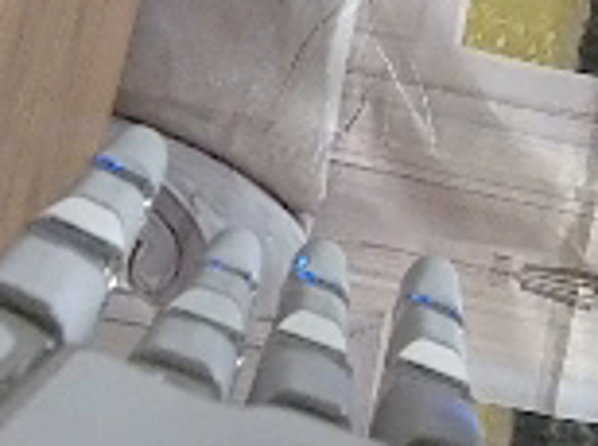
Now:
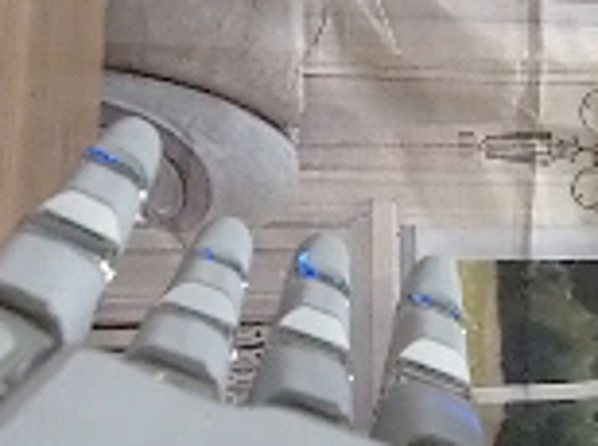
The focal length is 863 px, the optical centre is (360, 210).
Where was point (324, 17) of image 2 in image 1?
[362, 102]
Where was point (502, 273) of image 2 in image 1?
[519, 425]
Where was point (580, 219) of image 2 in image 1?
out of view
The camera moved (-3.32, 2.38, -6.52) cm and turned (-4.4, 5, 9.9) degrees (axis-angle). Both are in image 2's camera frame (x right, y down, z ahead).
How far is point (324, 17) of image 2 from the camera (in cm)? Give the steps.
Match in image 1: (362, 102)
Lens distortion: small, but non-square pixels can throw off triangulation
Depth ≈ 57.2 cm
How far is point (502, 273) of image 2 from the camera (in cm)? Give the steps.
Match in image 1: (519, 425)
Lens distortion: small, but non-square pixels can throw off triangulation
Depth ≈ 60.0 cm
